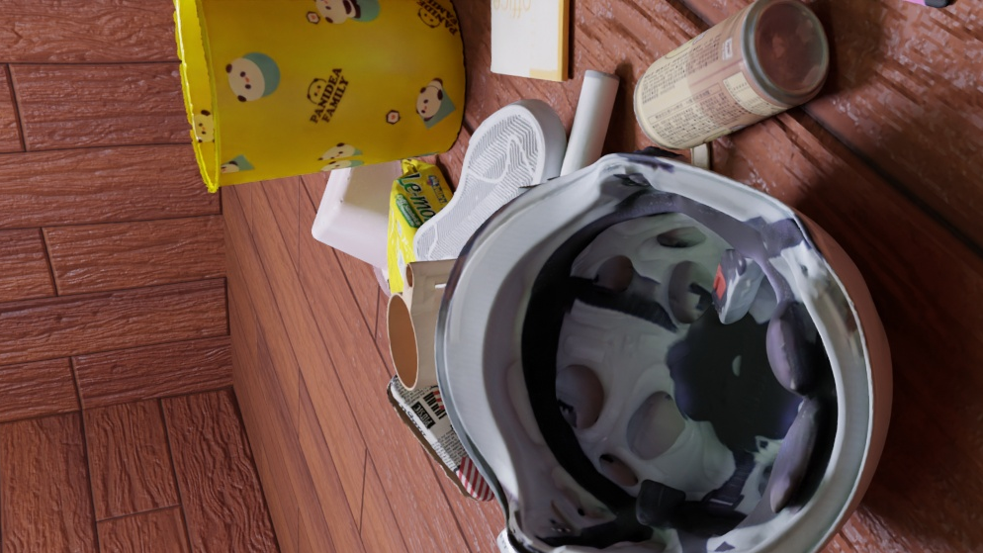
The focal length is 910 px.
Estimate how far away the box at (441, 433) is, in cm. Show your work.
Edges: (396, 376), (480, 501)
Real size ≈ 15.2 cm
Size in the image = √((480 - 396)² + (501 - 376)²) = 151 px
Depth = focal length · real size / size in the image = 910 · 15.2 / 151 = 91.6 cm
